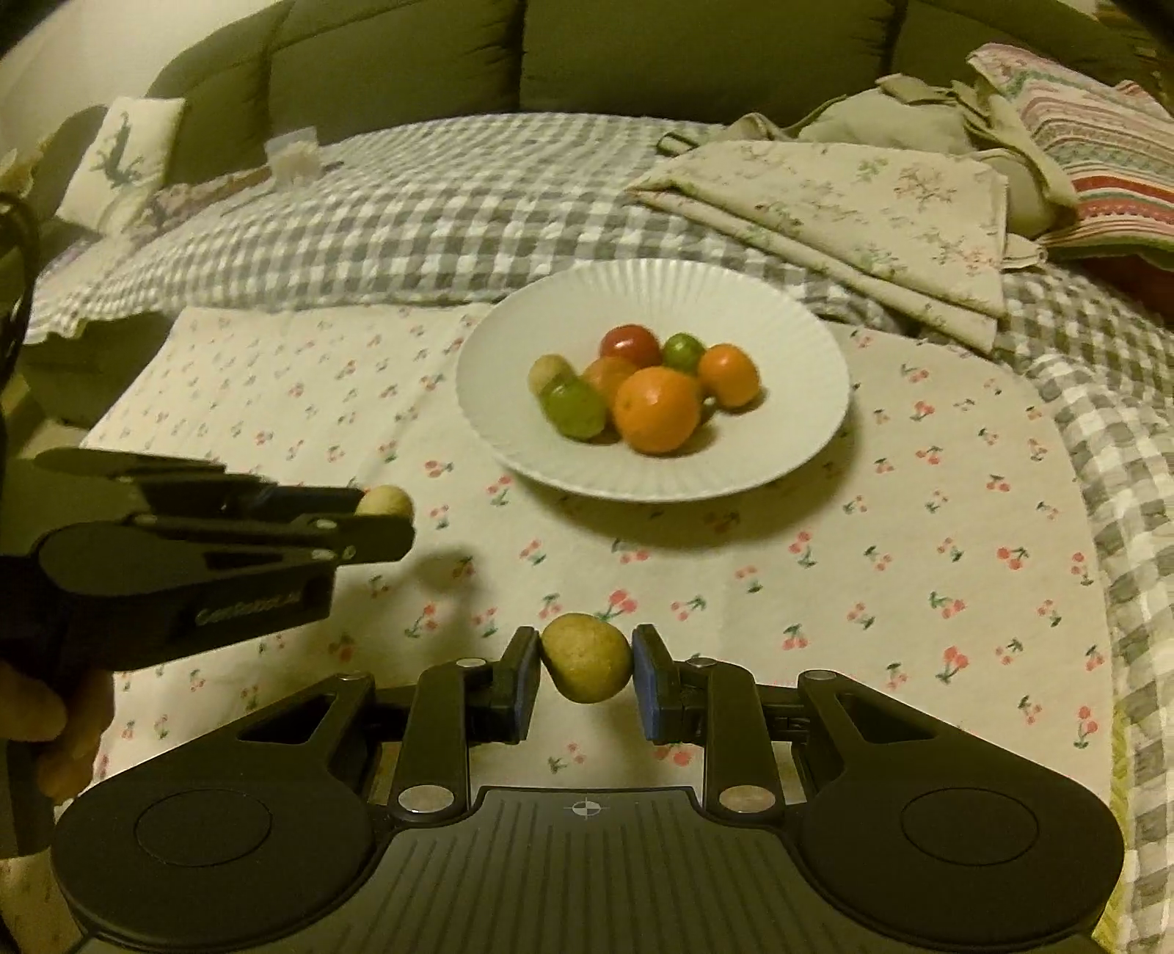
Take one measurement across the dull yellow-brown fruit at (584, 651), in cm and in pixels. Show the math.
Physical size ≈ 2.4 cm
Edge pixels: (566, 614), (609, 699)
Size in pixels = √((609 - 566)² + (699 - 614)²) = 95 px
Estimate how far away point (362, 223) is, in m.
0.406
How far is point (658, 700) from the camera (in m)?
0.094
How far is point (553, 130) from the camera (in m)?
0.593
